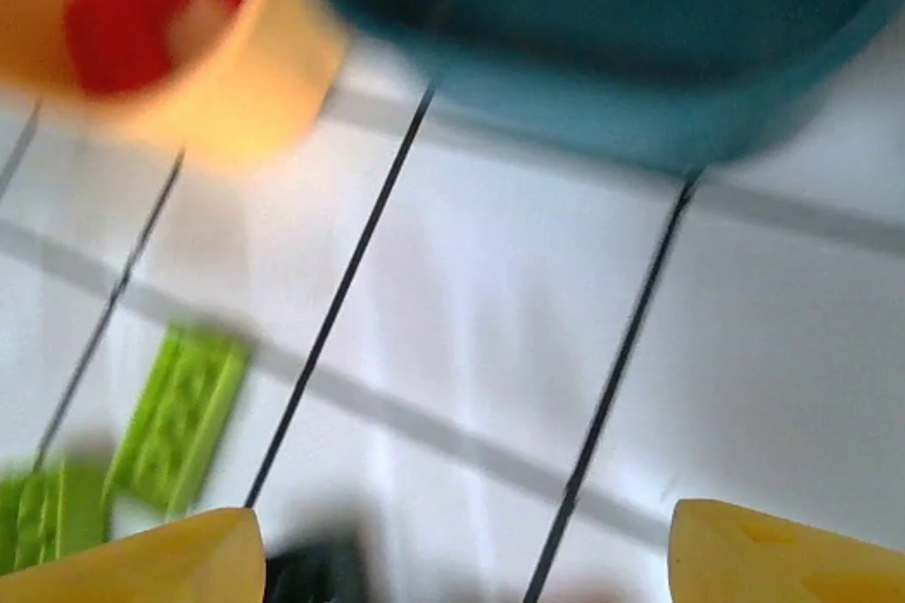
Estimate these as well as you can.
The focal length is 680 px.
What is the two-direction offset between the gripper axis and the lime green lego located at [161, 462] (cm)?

10.3 cm to the left / 8.9 cm down

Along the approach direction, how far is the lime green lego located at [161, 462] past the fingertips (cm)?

11.8 cm

